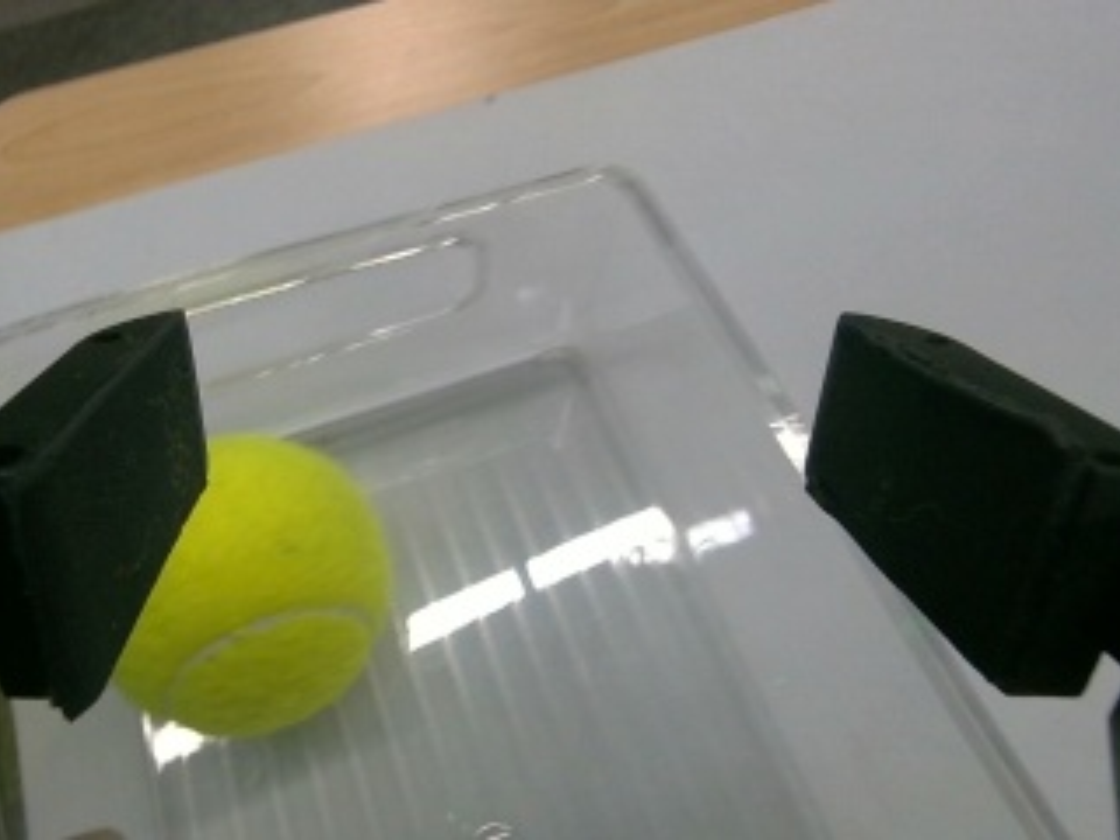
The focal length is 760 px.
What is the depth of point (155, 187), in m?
0.311
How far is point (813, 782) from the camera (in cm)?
18.6
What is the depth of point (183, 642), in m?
0.154
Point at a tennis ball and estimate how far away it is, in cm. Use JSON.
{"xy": [264, 607], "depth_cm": 15.6}
